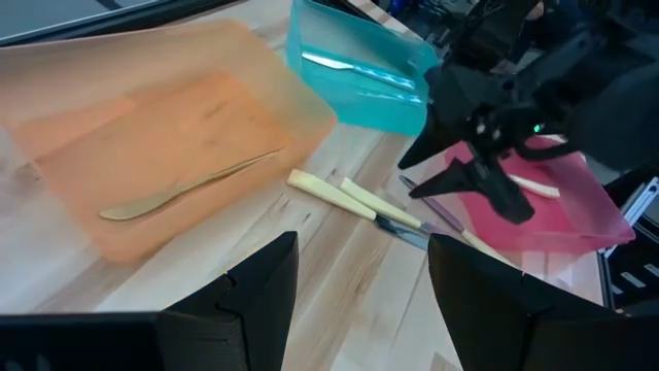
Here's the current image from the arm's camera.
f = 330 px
Suppose the picture is rotated 360 degrees. Which side of the gripper would the gold utensil @ (140, 206) then be on, right or left?
left
If the image were flipped only top to bottom, which side of the knife @ (303, 180) would the gold utensil @ (140, 206) be on, left or right?
left
